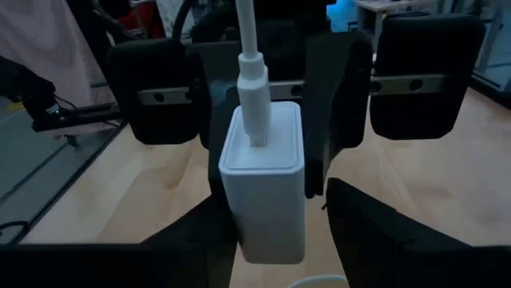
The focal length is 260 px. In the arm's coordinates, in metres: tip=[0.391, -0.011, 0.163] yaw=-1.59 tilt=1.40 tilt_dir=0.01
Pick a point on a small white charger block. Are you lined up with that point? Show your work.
Small white charger block: pixel (264, 192)
Spot straight below the gripper: below the image
Gap right in the image ≈ -0.004 m
Gap up in the image ≈ -0.028 m, after correcting for the viewing angle (in raw pixels, the point is above the landing spot)
Image right, in the arm's axes = (cos(yaw), sin(yaw)) = (cos(-1.59), sin(-1.59)) = (-0.019, -1.000)
Image up, in the arm's axes = (-sin(yaw), cos(yaw)) = (1.000, -0.019)
Move = gap right × image right + gap up × image up = -0.004 × (-0.019, -1.000) + (-0.028) × (1.000, -0.019) = (-0.028, 0.005) m
Goal = tip + move = (0.391, -0.011) + (-0.028, 0.005) = (0.363, -0.006) m
Distance to move = √((-0.028)² + 0.005²) = 0.028 m
Lined up (within 0.02 m)? 0.028 ≥ 0.02, so no
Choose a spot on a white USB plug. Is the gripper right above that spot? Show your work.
White USB plug: pixel (254, 104)
Spot straight below the gripper: below the image
Gap right in the image ≈ -0.004 m
Gap up in the image ≈ -0.019 m, after correcting for the viewing angle (in raw pixels, the point is above the landing spot)
Image right, in the arm's axes = (cos(yaw), sin(yaw)) = (cos(-1.59), sin(-1.59)) = (-0.019, -1.000)
Image up, in the arm's axes = (-sin(yaw), cos(yaw)) = (1.000, -0.019)
Move = gap right × image right + gap up × image up = -0.004 × (-0.019, -1.000) + (-0.019) × (1.000, -0.019) = (-0.019, 0.004) m
Goal = tip + move = (0.391, -0.011) + (-0.019, 0.004) = (0.372, -0.007) m
Distance to move = √((-0.019)² + 0.004²) = 0.019 m
Lined up (within 0.02 m)? 0.019 < 0.02, so yes
